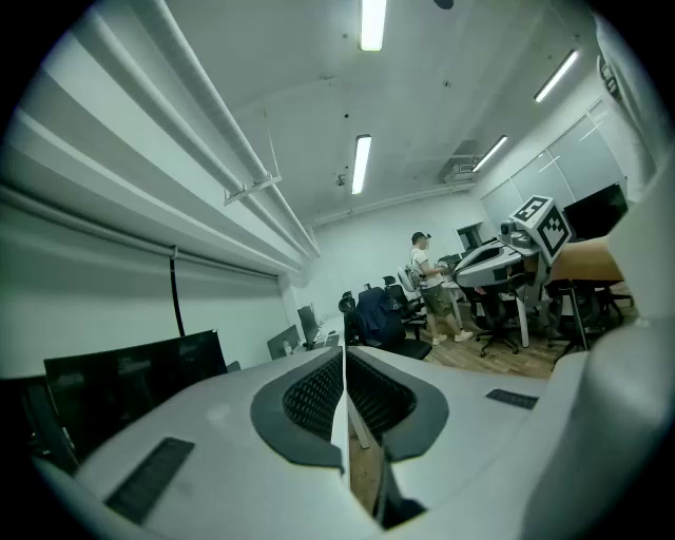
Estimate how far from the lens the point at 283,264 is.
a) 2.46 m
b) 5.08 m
a
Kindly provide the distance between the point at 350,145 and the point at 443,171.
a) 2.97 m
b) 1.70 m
a
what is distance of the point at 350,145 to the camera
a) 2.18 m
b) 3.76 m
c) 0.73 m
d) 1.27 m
a
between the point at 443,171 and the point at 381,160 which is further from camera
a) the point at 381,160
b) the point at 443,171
b
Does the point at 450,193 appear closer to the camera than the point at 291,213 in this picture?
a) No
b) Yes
a
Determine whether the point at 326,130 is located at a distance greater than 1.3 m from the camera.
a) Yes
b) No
a
